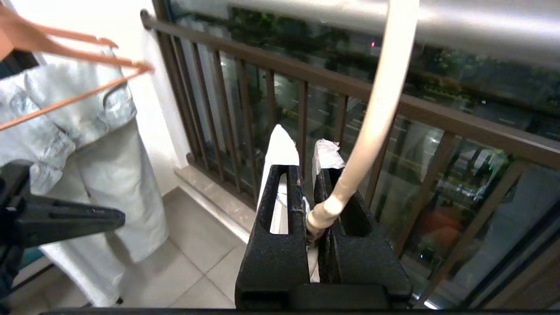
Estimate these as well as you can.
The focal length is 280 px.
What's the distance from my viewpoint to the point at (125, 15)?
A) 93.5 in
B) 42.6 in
B
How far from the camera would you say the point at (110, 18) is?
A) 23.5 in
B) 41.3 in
B
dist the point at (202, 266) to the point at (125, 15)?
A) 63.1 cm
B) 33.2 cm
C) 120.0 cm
C
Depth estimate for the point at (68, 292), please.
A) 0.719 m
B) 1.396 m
B
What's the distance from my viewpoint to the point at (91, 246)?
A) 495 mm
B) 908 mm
B
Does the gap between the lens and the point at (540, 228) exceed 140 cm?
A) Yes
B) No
B
